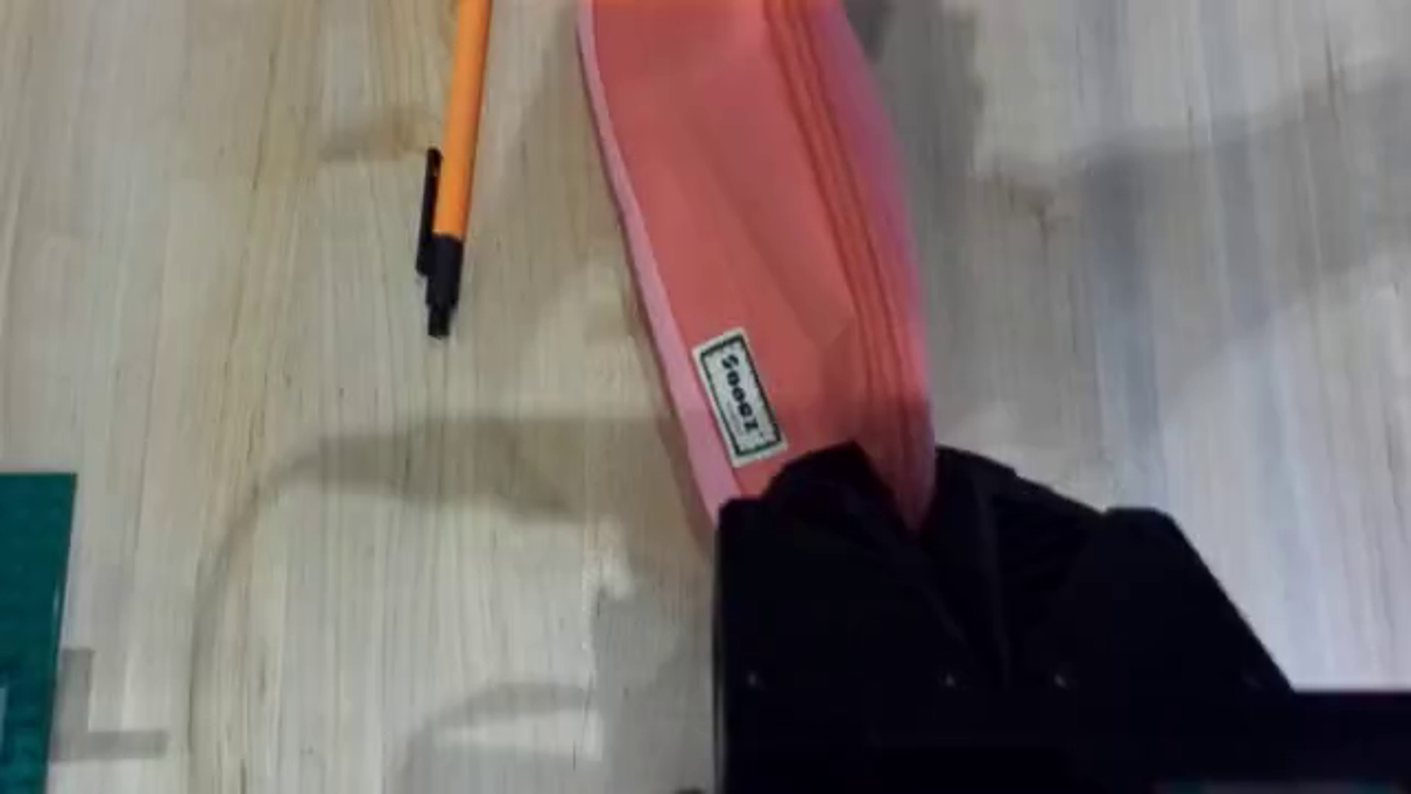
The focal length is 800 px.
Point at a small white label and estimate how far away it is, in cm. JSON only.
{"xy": [752, 433], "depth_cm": 21.6}
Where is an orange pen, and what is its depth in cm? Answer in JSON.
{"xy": [453, 162], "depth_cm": 26.7}
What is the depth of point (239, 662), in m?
0.245
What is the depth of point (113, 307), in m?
0.257
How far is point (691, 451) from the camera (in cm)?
26.5
